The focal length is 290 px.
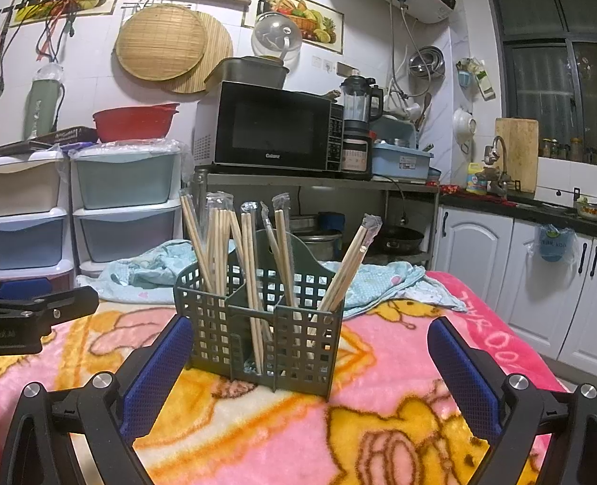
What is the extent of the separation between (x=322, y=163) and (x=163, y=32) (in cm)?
84.6

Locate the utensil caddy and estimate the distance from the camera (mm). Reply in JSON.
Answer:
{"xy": [260, 321], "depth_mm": 279}

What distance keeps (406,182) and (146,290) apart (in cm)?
122.1

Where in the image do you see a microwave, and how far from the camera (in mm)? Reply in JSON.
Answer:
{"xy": [270, 129], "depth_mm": 848}

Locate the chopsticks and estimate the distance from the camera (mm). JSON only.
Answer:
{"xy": [248, 259], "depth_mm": 320}

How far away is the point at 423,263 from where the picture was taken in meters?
1.443

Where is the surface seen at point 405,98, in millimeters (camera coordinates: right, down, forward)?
(661, -904, 1583)

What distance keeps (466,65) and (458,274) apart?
1331 mm

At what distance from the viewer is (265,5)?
3.421ft

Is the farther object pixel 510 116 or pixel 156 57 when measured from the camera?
pixel 510 116

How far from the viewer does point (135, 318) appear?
39.8 cm

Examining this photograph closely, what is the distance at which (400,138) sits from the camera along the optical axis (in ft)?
4.588

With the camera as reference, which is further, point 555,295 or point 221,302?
point 555,295

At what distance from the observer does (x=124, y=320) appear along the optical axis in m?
0.389

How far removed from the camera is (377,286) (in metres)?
0.537

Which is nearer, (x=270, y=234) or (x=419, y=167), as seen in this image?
(x=270, y=234)

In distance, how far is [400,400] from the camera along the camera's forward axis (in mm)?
263

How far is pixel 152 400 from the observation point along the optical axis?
2.99 inches

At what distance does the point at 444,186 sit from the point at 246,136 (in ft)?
3.391

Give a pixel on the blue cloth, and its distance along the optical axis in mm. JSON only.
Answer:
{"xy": [155, 269], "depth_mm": 526}

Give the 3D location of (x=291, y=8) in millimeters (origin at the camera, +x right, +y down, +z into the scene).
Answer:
(-48, -1165, 1112)
